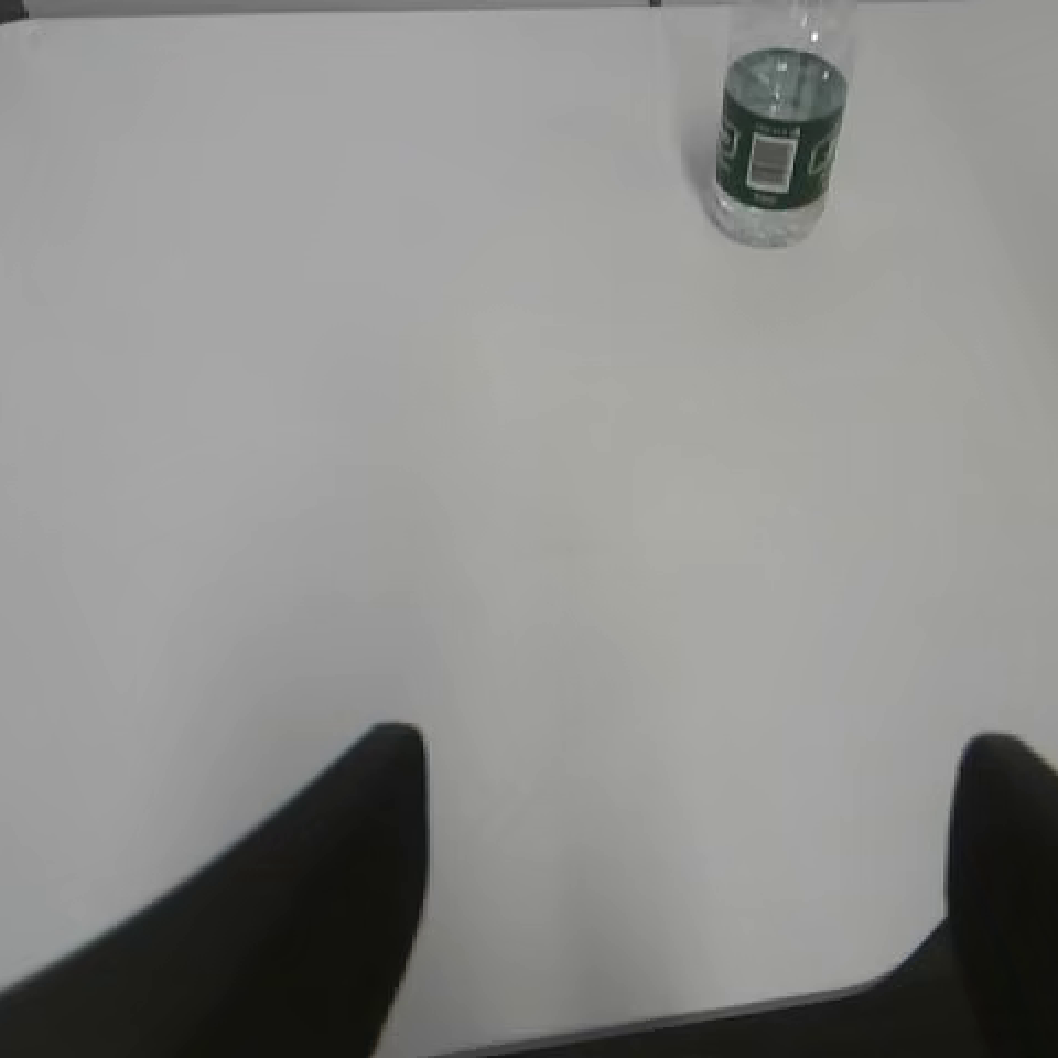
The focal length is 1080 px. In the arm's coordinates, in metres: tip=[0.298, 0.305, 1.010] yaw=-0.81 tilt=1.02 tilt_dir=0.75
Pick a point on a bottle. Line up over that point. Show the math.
Bottle: at (792, 45)
Going straight down, the gripper lands: below the picture
Gap right in the picture ≈ 0.045 m
Gap up in the picture ≈ 0.404 m
Picture right, in the arm's axes = (cos(yaw), sin(yaw)) = (cos(-0.81), sin(-0.81)) = (0.689, -0.724)
Picture up, in the arm's axes = (-sin(yaw), cos(yaw)) = (0.724, 0.689)
Move = gap right * picture right + gap up * picture up = 0.045 * (0.689, -0.724) + 0.404 * (0.724, 0.689) = (0.324, 0.246) m
New position = tip + move = (0.298, 0.305) + (0.324, 0.246) = (0.622, 0.551) m
Distance to move = sqrt(0.324^2 + 0.246^2) = 0.407 m
Lined up before the move (within 0.02 m)? 0.407 >= 0.02, so no
